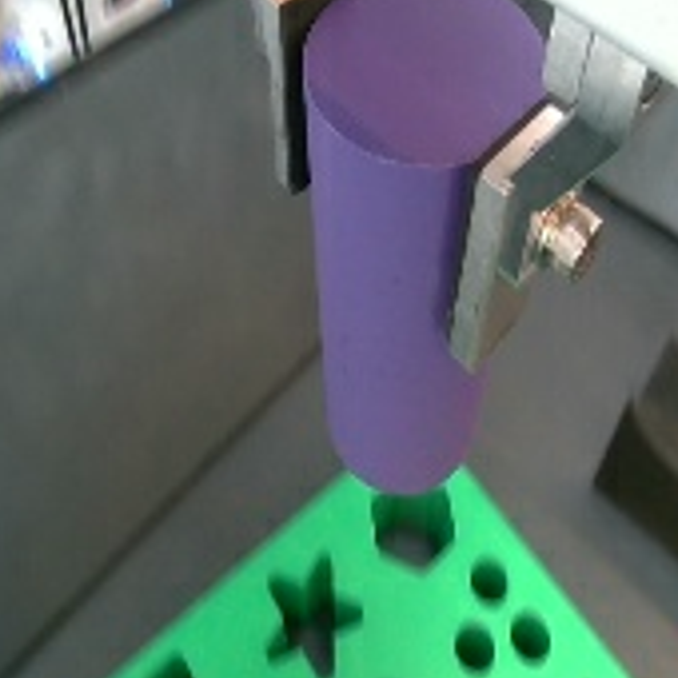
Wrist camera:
Query: Estimate how far from the lens pixel (245, 496) is.
(a) 43.9 cm
(b) 76.4 cm
Result: a
Query: How much distance separates the camera from pixel (436, 504)?
(a) 22.4 cm
(b) 39.8 cm
Result: b
Query: Estimate the camera's range to pixel (440, 229).
(a) 6.9 cm
(b) 12.6 cm
Result: b
Query: Which is at less depth: pixel (5, 544) or pixel (45, 57)?
(a) pixel (45, 57)
(b) pixel (5, 544)
Result: b
Query: Check whether the distance from the camera to pixel (440, 524) exceeds 90 cm.
(a) No
(b) Yes
Result: a
Query: Need depth of pixel (620, 612) from the camera.
(a) 39.4 cm
(b) 131.5 cm
(c) 72.0 cm
Result: a
Query: Could you work out the distance between pixel (245, 496) and pixel (440, 524)?
(a) 20.4 cm
(b) 30.5 cm
(c) 13.7 cm
Result: c
